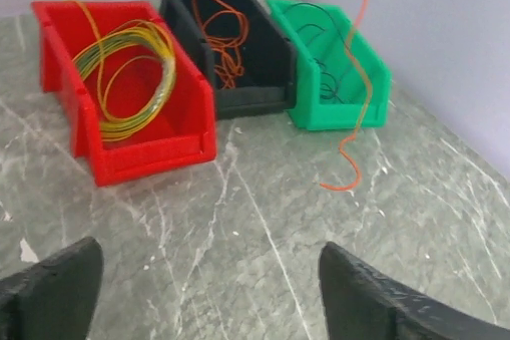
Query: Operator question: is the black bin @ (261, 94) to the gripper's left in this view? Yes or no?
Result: No.
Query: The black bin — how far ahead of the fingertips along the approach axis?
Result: About 317 mm.
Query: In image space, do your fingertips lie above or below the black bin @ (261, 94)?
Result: Below.
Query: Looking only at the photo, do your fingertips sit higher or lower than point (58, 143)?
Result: Lower.
